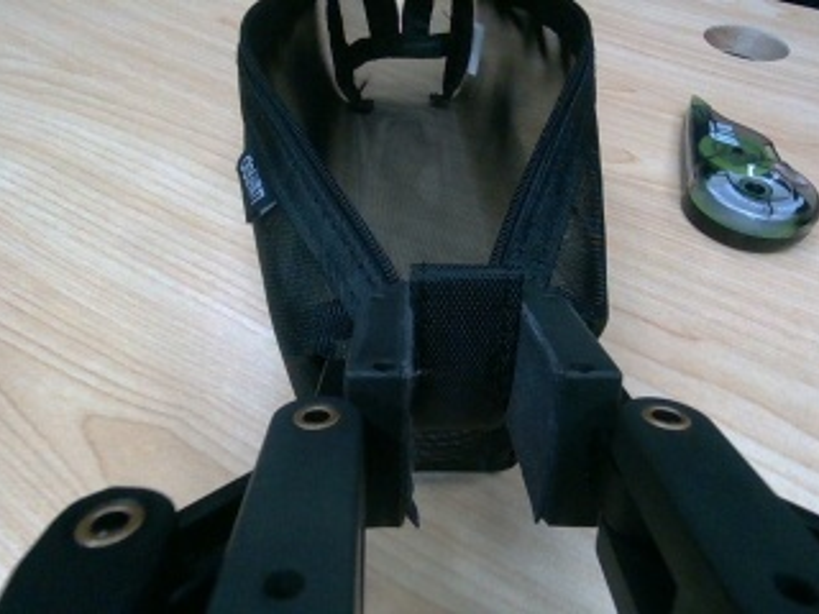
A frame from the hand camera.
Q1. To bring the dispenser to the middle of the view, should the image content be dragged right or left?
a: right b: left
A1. b

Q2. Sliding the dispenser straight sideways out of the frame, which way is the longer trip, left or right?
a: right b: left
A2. b

